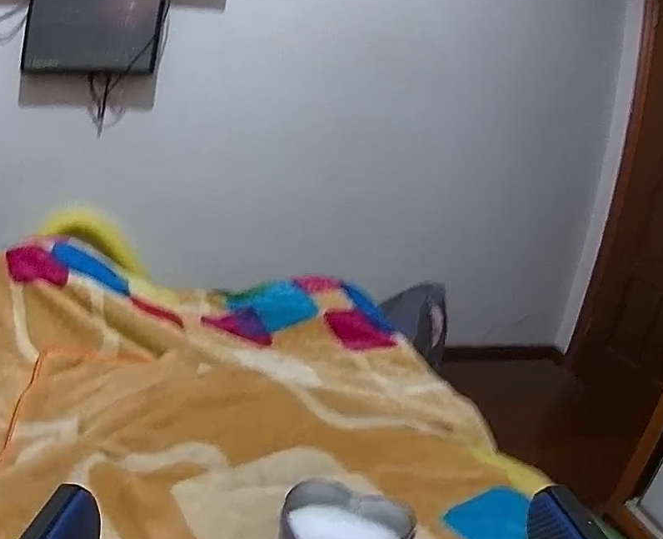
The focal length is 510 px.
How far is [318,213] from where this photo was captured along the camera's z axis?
169.7cm

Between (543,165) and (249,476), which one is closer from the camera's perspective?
(249,476)

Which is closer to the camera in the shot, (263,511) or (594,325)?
(263,511)

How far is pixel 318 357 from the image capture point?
83.7 centimetres

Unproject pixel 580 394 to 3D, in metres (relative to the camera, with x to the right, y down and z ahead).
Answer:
(1.113, 0.519, 2.032)

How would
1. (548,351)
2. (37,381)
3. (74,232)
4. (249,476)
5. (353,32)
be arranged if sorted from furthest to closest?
(548,351) → (353,32) → (74,232) → (37,381) → (249,476)

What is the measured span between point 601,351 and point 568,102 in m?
1.078

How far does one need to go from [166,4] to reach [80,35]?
0.867 feet

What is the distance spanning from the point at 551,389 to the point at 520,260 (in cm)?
57.3

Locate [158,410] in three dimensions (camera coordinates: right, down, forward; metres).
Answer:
(-0.162, 0.129, 0.447)

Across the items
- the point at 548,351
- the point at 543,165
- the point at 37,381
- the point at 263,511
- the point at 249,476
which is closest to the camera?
the point at 263,511

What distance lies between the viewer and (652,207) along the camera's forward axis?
1.809 m

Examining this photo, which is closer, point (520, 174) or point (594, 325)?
point (520, 174)

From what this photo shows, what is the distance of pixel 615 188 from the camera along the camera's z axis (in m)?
2.014

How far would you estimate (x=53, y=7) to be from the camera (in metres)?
1.137

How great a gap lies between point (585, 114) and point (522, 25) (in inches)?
19.50

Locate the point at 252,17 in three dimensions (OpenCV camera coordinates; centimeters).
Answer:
(-22.9, -77.6, 142.0)

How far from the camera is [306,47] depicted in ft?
4.940

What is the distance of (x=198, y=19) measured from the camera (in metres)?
1.368

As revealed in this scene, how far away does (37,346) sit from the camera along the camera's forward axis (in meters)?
0.591

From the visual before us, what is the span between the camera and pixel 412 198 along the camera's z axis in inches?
70.91

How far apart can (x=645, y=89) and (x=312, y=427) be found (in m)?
2.160

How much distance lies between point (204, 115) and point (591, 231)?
1.723 meters
